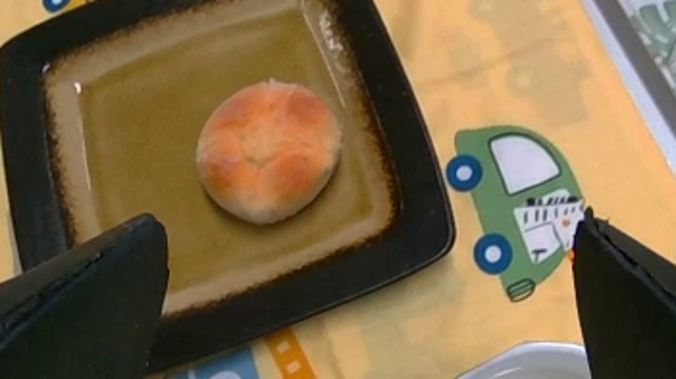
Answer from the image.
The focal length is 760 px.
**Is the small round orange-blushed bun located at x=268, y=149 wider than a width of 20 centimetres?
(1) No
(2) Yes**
1

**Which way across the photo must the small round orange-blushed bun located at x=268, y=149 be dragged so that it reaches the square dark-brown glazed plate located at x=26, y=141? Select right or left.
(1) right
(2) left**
2

